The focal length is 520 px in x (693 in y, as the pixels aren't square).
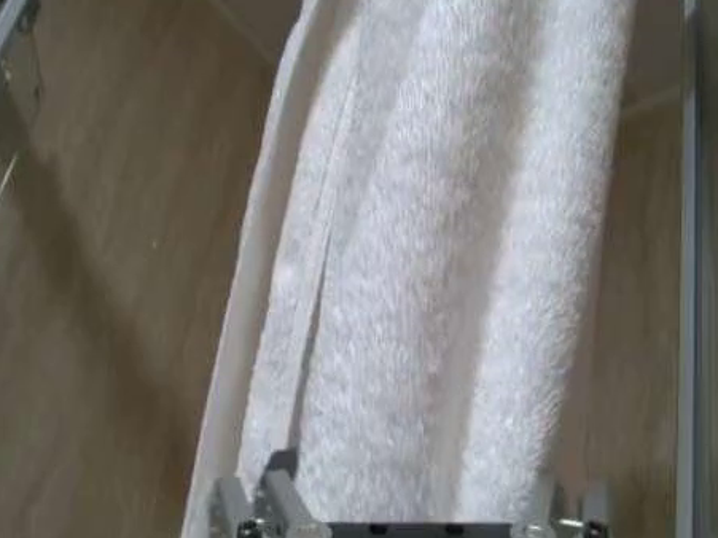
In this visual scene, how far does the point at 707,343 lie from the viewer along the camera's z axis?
0.313 m

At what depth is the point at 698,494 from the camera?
11.20 inches

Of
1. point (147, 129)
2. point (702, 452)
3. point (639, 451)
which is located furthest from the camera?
point (147, 129)

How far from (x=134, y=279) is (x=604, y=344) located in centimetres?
76.6

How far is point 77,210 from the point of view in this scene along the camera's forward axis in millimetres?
840

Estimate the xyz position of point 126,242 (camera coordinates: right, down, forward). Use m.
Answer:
(-0.387, -0.033, 0.879)

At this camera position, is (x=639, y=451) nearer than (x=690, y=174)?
No

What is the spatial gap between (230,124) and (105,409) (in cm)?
45.8

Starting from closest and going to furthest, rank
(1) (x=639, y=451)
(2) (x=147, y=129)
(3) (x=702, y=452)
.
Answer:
(3) (x=702, y=452) → (1) (x=639, y=451) → (2) (x=147, y=129)

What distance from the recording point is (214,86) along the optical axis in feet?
3.357

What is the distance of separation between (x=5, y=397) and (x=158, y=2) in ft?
1.870

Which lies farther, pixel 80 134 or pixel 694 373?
pixel 80 134

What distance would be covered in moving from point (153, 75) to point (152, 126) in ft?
0.240

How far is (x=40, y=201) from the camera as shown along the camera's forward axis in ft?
2.667

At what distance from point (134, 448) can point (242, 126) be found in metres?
0.495

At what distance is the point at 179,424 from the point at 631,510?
0.705 metres

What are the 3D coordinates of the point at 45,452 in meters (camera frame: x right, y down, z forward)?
(-0.456, 0.201, 0.761)

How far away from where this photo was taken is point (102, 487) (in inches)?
31.50

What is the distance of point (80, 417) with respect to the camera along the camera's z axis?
0.797 meters

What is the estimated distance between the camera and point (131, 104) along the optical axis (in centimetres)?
92.0

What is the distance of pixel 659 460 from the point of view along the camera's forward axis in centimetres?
69.8

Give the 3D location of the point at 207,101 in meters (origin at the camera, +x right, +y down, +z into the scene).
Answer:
(-0.287, -0.240, 1.009)

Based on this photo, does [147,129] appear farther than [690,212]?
Yes
